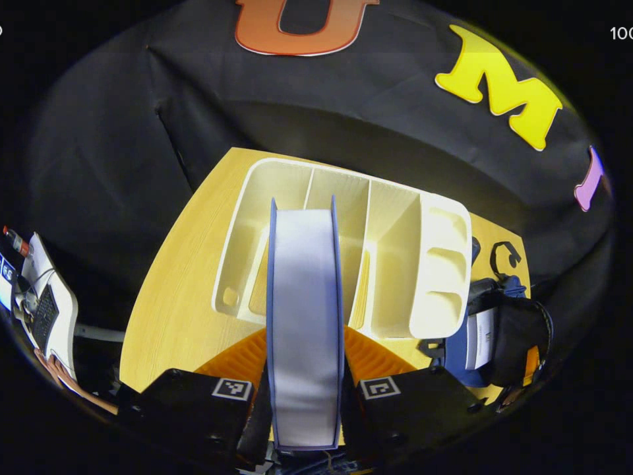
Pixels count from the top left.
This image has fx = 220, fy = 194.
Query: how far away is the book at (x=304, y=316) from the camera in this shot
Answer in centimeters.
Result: About 10.9 cm.
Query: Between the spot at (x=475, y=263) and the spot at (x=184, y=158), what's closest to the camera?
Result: The spot at (x=475, y=263) is closer to the camera.
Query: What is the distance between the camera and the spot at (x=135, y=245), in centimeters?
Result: Depth: 61.4 cm.
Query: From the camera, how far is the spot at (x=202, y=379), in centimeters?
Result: It's about 6.0 cm away.
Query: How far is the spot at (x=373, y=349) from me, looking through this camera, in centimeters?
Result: It's about 10.3 cm away.
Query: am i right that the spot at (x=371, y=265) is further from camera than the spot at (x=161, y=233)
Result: Nope.
